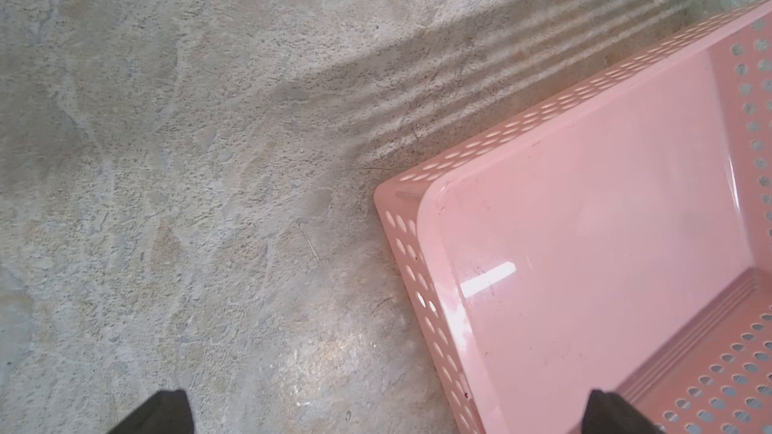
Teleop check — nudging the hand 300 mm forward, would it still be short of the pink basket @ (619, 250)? No.
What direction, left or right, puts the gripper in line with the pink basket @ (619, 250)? Easy: right.
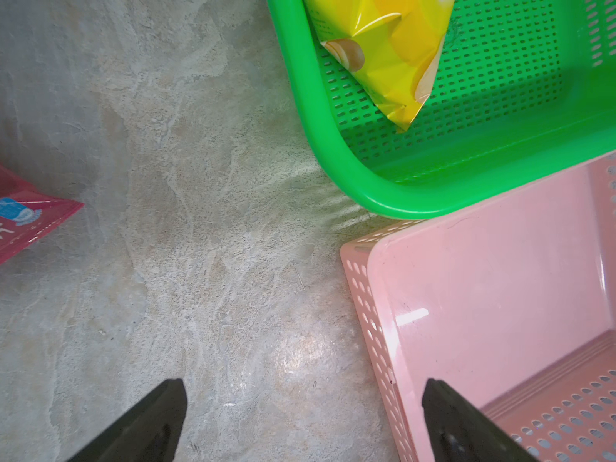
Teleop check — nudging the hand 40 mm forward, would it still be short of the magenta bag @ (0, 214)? Yes.
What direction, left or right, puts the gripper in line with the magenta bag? Easy: left.
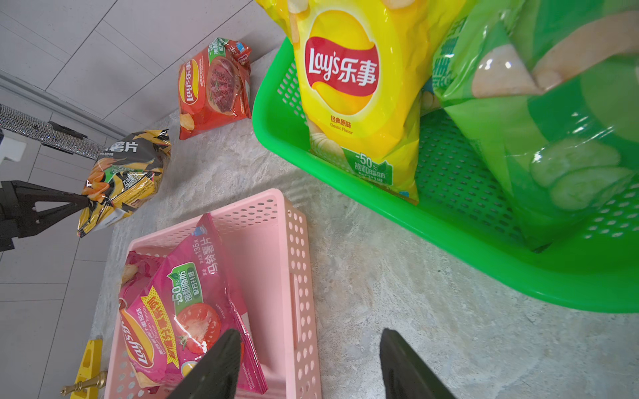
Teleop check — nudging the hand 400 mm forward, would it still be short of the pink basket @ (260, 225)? No.
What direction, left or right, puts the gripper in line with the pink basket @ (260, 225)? Easy: left.
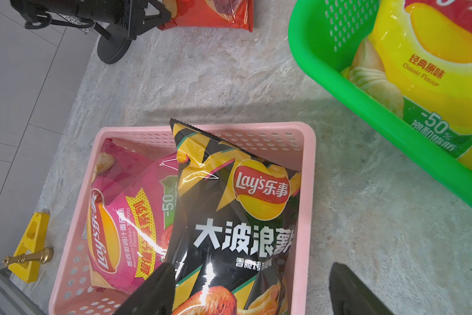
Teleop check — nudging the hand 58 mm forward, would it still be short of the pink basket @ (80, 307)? Yes.
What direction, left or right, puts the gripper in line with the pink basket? Easy: left.
